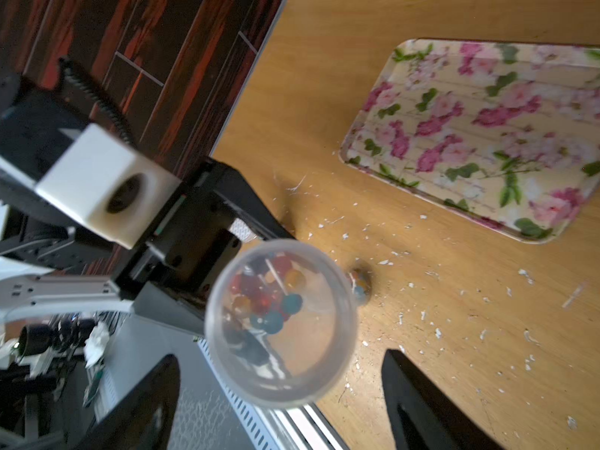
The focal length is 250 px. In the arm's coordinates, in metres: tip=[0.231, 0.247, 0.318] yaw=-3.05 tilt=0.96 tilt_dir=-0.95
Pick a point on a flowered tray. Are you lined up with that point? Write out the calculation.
Flowered tray: pixel (490, 127)
Going straight down, the gripper lands at: (415, 330)
Error right in the image ≈ 0.124 m
Error up in the image ≈ 0.237 m
Image right, in the arm's axes = (cos(yaw), sin(yaw)) = (cos(-3.05), sin(-3.05)) = (-0.996, -0.091)
Image up, in the arm's axes = (-sin(yaw), cos(yaw)) = (0.091, -0.996)
Move = error right × image right + error up × image up = 0.124 × (-0.996, -0.091) + 0.237 × (0.091, -0.996) = (-0.102, -0.247) m
New position = tip + move = (0.231, 0.247) + (-0.102, -0.247) = (0.129, 0.000) m
Distance to move = √((-0.102)² + (-0.247)²) = 0.267 m
Lined up (within 0.02 m)? 0.267 ≥ 0.02, so no
